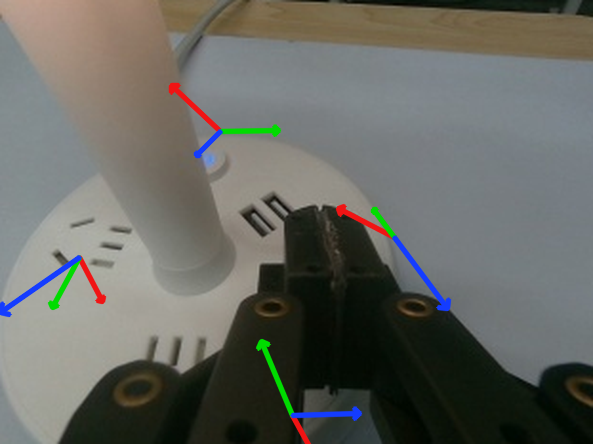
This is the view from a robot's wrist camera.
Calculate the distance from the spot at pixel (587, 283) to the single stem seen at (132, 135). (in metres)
0.15 meters or so.
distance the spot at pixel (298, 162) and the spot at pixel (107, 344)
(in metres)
~0.08 meters
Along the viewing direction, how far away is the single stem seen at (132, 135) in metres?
I'd say 0.07 meters.
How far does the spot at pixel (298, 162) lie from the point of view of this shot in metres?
Estimated at 0.15 meters.
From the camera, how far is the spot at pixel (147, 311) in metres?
0.11 meters.
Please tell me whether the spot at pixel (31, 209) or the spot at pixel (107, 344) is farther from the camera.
Farther: the spot at pixel (31, 209)
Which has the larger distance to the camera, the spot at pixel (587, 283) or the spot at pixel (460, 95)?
Looks like the spot at pixel (460, 95).
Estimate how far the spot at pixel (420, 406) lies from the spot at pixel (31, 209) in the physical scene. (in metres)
It's about 0.18 meters.
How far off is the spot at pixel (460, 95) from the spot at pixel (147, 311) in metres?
I'd say 0.19 meters.
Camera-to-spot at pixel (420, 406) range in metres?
Somewhere near 0.06 meters.
